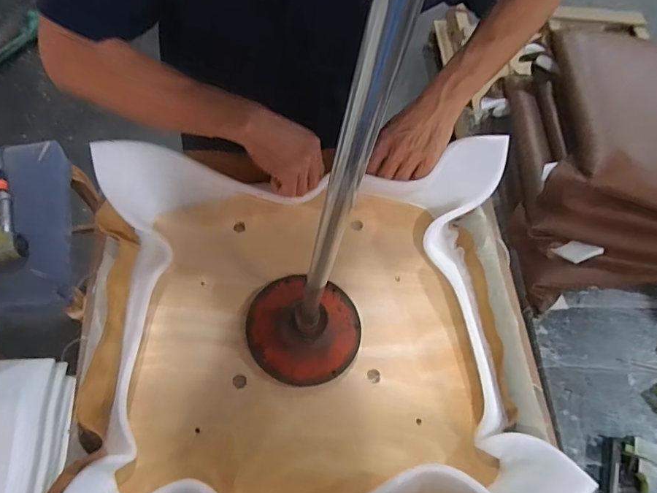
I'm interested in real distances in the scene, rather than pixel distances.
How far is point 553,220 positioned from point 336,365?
617 mm

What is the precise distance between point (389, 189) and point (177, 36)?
35.8 centimetres

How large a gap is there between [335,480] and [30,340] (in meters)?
1.623

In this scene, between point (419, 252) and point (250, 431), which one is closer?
point (250, 431)

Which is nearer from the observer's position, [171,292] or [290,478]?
[290,478]

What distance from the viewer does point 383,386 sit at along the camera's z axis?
55.1 cm

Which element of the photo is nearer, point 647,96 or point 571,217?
point 571,217

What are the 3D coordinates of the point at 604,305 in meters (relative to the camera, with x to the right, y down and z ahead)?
(0.585, 0.133, 1.014)

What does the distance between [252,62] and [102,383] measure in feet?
1.540

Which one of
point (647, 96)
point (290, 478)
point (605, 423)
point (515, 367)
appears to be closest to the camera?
point (290, 478)

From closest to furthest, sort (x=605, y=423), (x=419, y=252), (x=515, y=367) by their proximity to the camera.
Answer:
(x=515, y=367) < (x=419, y=252) < (x=605, y=423)

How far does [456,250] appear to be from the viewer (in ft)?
2.118

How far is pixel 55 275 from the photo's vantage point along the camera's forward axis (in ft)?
3.393

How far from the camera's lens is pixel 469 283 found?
2.037ft

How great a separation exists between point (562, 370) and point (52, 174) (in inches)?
49.44

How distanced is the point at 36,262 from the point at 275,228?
28.58 inches

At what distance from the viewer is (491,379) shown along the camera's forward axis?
0.560 meters

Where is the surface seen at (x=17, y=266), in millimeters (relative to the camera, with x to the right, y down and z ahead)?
(-730, 47, 971)

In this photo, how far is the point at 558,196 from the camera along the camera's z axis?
902mm

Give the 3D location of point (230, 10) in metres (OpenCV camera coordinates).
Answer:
(-0.131, -0.303, 0.596)

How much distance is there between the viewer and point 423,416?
549 millimetres

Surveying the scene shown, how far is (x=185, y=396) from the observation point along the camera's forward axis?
51.8 cm

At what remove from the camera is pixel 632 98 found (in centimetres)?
109.3
